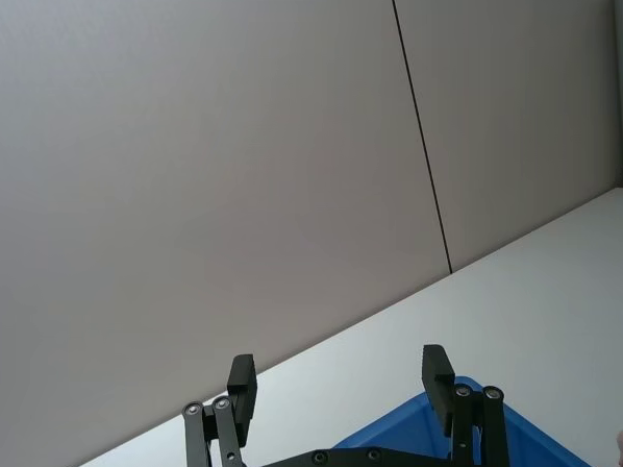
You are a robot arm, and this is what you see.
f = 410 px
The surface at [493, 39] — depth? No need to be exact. Estimated at 63 centimetres.
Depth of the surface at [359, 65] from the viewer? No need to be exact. It's 56 centimetres away.
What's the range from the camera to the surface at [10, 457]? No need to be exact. I'd say 49 centimetres.
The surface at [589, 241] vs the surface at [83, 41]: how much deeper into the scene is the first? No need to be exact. Something like 21 centimetres.
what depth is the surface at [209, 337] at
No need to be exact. About 55 centimetres from the camera.
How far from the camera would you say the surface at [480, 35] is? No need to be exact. Close to 62 centimetres.
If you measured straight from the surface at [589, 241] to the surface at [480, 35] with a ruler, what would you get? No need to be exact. About 37 centimetres.
